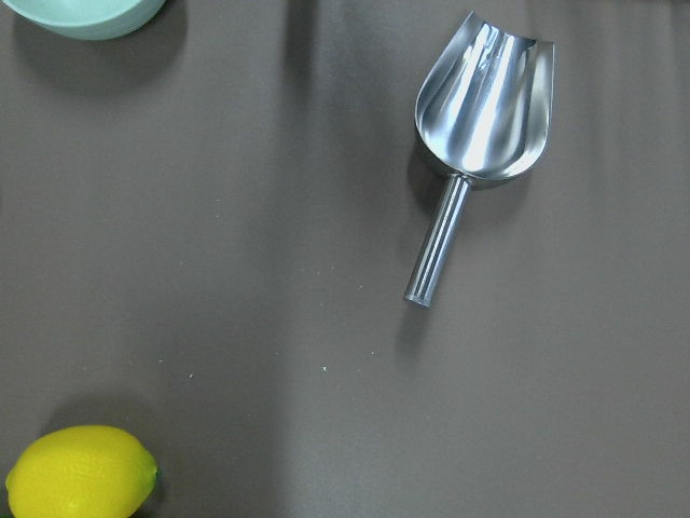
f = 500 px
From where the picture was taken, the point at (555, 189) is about 386 millimeters away.
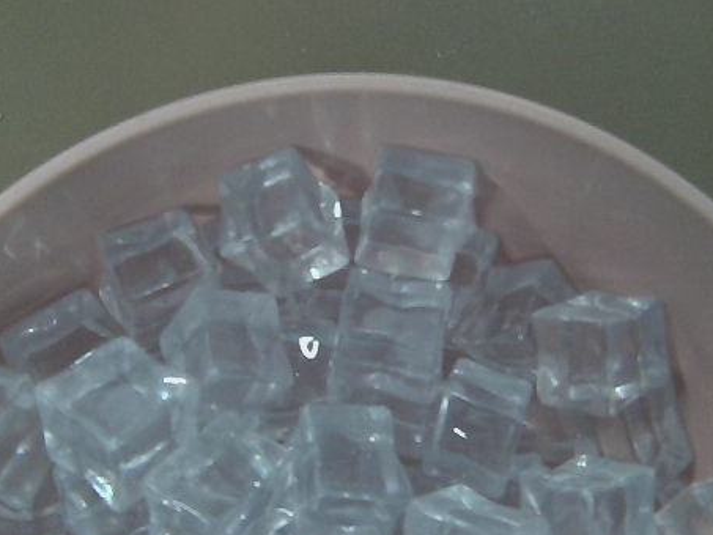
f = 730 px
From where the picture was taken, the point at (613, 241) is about 166 millimeters away.
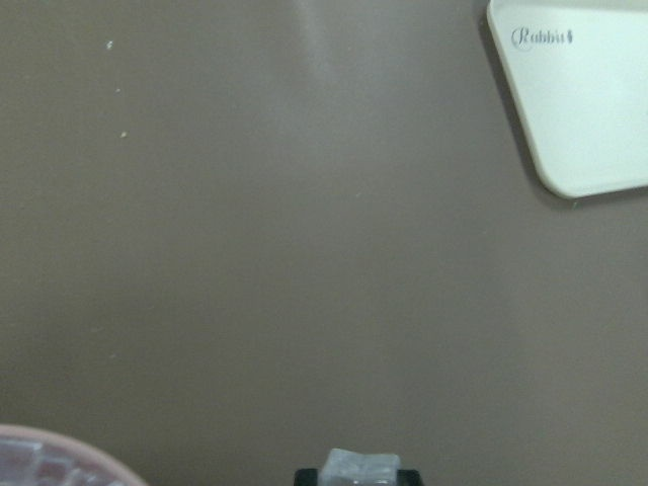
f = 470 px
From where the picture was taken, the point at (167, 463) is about 294 millimeters away.
